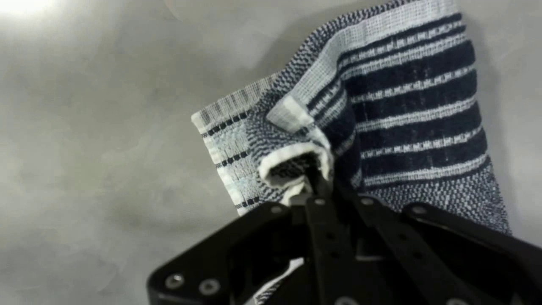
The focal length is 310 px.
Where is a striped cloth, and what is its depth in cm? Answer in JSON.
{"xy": [364, 113], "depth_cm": 20.0}
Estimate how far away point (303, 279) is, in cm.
8.9
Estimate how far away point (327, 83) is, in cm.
18.4
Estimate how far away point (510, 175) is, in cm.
24.7
